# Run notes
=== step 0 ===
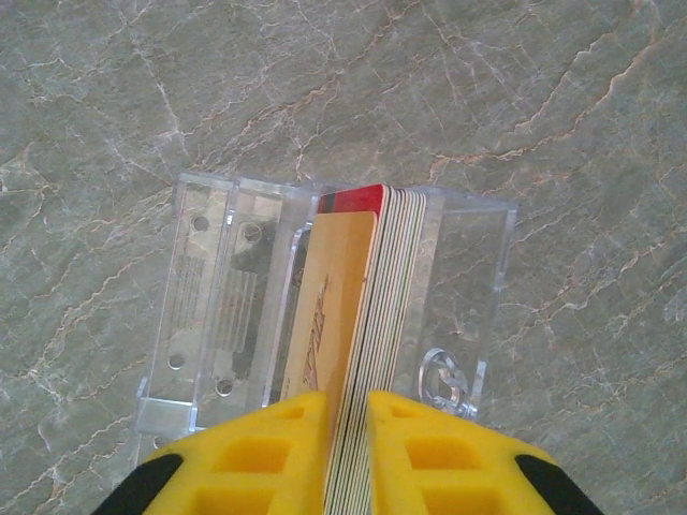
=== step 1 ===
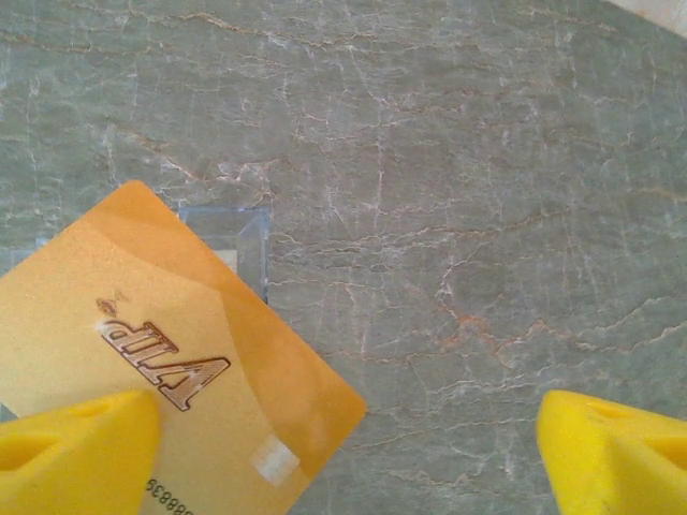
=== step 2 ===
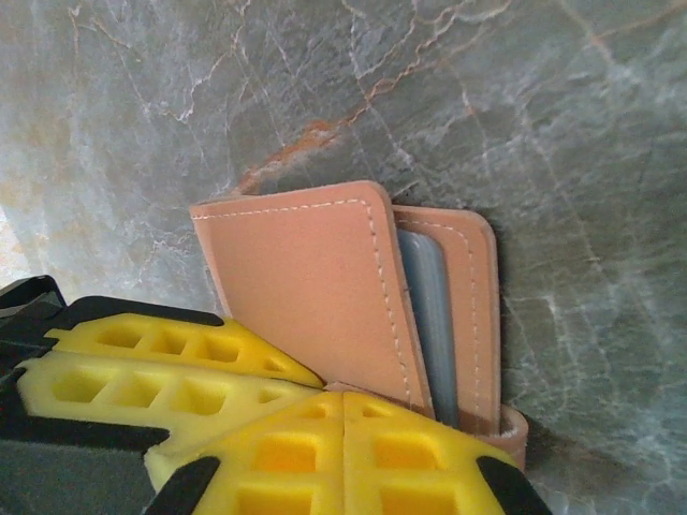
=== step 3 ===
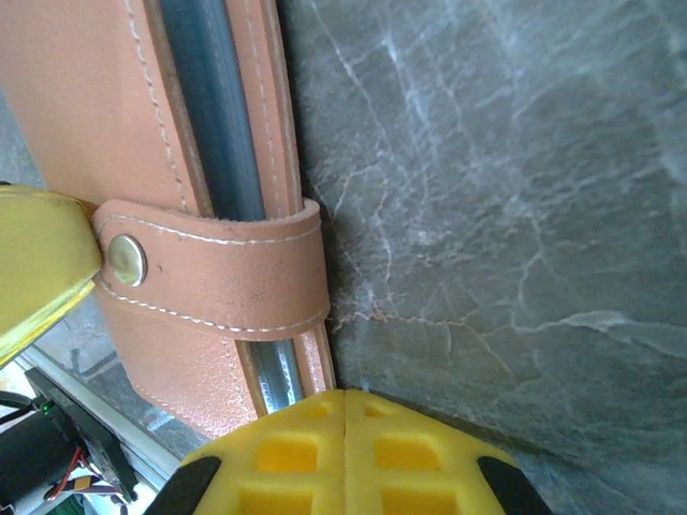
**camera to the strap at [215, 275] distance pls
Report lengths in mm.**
70 millimetres

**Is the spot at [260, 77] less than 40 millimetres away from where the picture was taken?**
no

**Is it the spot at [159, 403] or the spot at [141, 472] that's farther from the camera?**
the spot at [141, 472]

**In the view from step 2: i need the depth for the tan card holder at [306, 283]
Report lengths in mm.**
92 millimetres

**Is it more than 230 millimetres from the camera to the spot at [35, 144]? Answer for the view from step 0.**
no

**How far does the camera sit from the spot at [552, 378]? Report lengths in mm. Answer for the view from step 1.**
245 millimetres

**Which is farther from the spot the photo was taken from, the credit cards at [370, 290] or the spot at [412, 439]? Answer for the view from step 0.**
the credit cards at [370, 290]

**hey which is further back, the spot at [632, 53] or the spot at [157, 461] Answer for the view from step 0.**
the spot at [632, 53]

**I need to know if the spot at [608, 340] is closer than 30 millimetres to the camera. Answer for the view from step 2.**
no

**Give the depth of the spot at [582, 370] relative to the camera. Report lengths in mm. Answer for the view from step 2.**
70 millimetres

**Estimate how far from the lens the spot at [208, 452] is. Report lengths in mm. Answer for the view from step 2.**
65 millimetres

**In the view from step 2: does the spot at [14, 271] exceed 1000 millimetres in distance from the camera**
no

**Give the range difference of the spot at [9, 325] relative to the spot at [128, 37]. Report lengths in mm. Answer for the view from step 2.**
-35 millimetres

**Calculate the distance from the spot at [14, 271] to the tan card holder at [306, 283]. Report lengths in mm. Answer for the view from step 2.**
649 millimetres

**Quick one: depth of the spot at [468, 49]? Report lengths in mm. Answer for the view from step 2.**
63 millimetres

